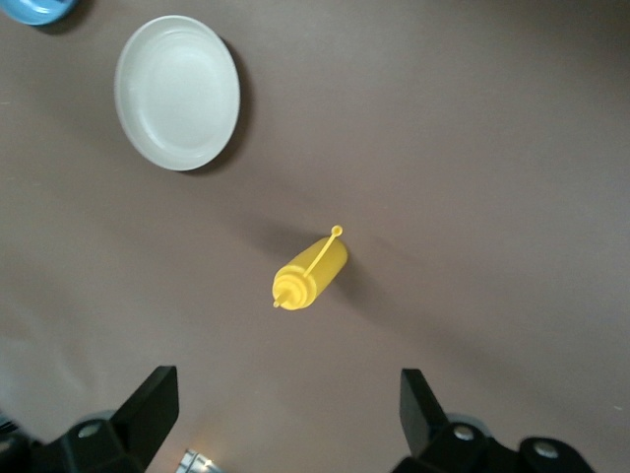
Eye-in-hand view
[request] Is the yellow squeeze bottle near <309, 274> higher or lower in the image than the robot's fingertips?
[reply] higher
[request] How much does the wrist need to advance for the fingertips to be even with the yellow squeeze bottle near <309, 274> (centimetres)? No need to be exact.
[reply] 22
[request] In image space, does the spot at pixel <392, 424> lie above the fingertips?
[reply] no
